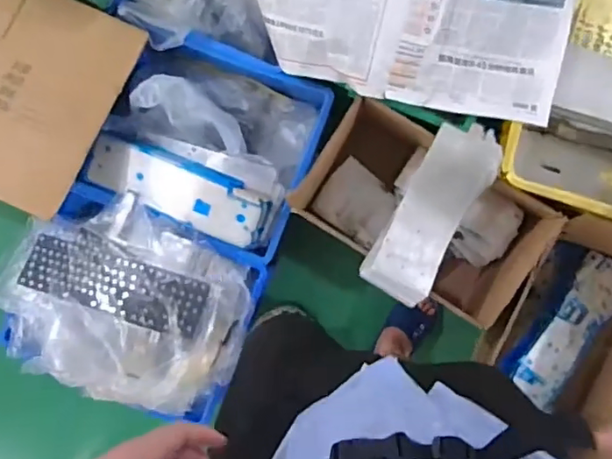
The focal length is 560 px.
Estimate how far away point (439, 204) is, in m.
1.087
